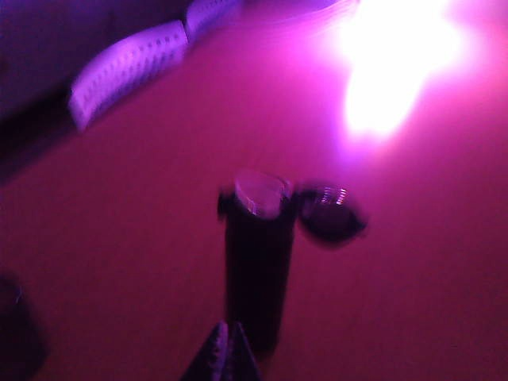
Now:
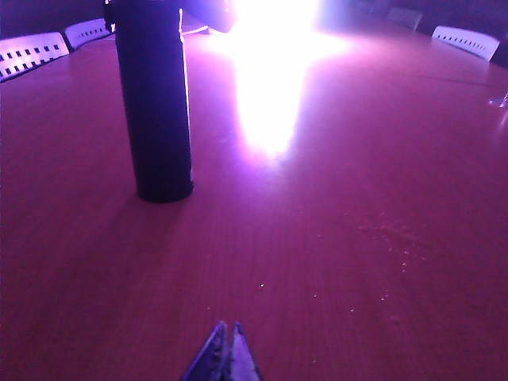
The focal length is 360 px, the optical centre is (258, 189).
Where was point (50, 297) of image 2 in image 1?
out of view
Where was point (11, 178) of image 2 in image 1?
[122, 275]
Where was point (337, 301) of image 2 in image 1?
out of view
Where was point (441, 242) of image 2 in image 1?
out of view
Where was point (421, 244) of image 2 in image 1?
out of view
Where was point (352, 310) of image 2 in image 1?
out of view
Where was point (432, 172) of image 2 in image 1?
out of view
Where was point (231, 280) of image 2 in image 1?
out of view
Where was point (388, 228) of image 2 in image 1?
out of view
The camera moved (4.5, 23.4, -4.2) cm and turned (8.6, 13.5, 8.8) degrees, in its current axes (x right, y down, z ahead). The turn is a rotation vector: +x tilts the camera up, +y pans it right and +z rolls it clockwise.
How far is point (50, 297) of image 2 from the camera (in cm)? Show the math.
In image 1: out of view, so can't triangulate
Depth by eye ≈ 28.7 cm
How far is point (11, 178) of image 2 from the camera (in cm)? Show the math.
In image 1: (122, 275)
Lens distortion: small
Without the rotation = (122, 275) rotated by (-8.6, -13.5, -8.8) degrees = (25, 382)
Disparity in y = 382 - 178 = 204 px
Pixels from centre = 382 - 189 = 193 px
Depth = (focal length * move down - pixels from centre * move ahead) / disparity = (360 * 23.4 - 193 * (-4.2)) / 204 = (8424 - (-810.6)) / 204 = 9234.6 / 204 = 45.3 cm
